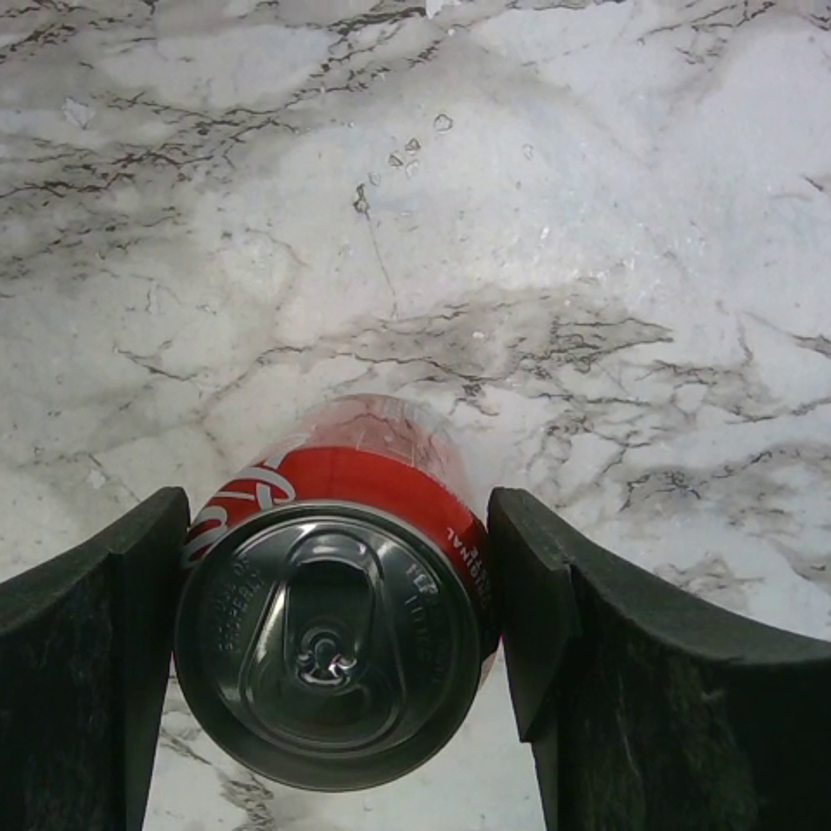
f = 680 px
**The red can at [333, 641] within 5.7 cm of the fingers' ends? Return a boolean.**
true

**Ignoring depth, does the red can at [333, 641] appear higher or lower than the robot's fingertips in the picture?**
lower

